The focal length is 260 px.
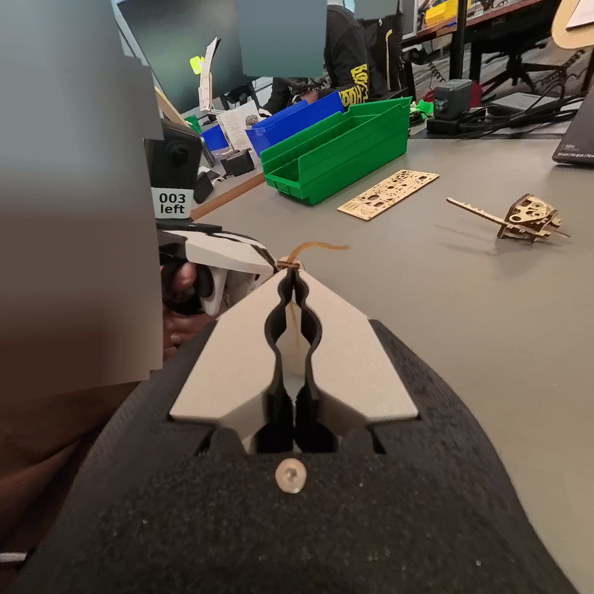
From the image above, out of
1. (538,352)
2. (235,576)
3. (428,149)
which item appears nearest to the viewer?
(235,576)

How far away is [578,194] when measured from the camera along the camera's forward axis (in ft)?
1.048

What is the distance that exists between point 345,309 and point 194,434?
66mm

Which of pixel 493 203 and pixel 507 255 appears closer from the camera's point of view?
pixel 507 255

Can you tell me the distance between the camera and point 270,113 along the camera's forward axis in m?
1.198

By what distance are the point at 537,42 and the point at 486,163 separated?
2.879 metres

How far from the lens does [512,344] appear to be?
219mm

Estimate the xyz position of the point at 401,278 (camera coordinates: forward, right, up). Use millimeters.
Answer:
(317, 127, 23)

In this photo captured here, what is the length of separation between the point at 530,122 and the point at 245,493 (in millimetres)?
711

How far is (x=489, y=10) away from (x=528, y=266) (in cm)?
274.7

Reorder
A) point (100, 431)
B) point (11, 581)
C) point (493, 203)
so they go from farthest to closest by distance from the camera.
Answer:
point (493, 203) → point (100, 431) → point (11, 581)

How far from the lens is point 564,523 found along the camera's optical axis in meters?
0.142

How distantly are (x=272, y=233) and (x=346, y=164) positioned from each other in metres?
0.211

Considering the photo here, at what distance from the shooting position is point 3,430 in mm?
174

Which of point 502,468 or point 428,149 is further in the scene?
point 428,149

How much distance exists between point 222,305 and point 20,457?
0.172 meters

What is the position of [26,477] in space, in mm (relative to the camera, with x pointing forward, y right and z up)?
(167, -179, -119)

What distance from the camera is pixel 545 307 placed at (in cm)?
23.2

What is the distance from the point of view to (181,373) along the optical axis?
75 millimetres

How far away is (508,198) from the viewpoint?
0.358m

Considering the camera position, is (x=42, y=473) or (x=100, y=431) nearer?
(x=42, y=473)

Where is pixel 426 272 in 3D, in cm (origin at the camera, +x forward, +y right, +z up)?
(31.0, 15.5, 3.0)

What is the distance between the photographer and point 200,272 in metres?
0.185
